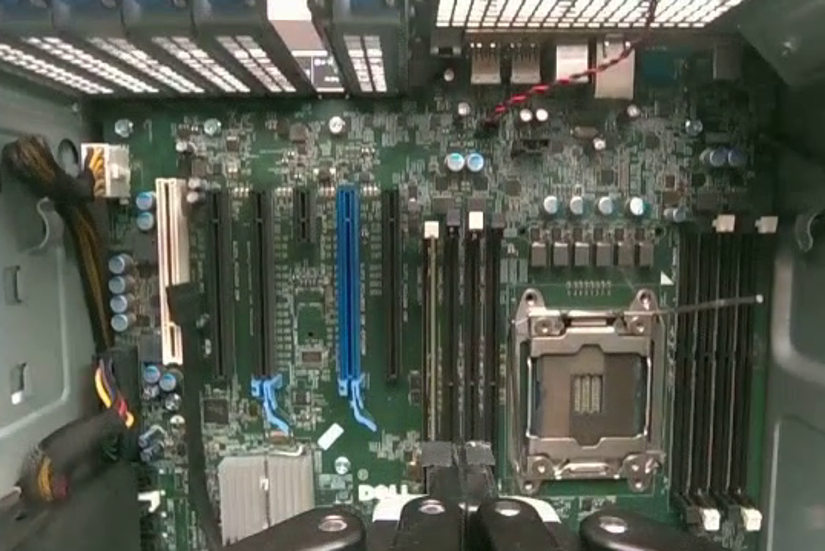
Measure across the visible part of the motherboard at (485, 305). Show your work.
Actual span ≈ 31.2 cm
Edges: (116, 315), (764, 298)
Span in pixels = √((764 − 116)² + (315 − 298)²) = 648 px
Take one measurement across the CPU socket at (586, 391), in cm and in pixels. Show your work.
Actual span ≈ 8.4 cm
Edges: (586, 310), (586, 478)
Span in pixels = 478 − 310 = 168 px
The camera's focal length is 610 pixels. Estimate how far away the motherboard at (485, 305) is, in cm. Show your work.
Depth = focal length × actual span / span in pixels = 610 × 31.2 / 648 = 29.4 cm
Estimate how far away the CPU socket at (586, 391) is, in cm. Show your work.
Depth = focal length × actual span / span in pixels = 610 × 8.4 / 168 = 30.5 cm
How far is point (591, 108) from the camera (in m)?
0.286
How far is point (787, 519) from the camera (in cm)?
28.9
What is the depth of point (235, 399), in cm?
29.7
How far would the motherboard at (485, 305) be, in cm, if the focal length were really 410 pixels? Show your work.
Depth = focal length × actual span / span in pixels = 410 × 31.2 / 648 = 19.7 cm
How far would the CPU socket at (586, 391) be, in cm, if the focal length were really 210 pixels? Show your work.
Depth = focal length × actual span / span in pixels = 210 × 8.4 / 168 = 10.5 cm
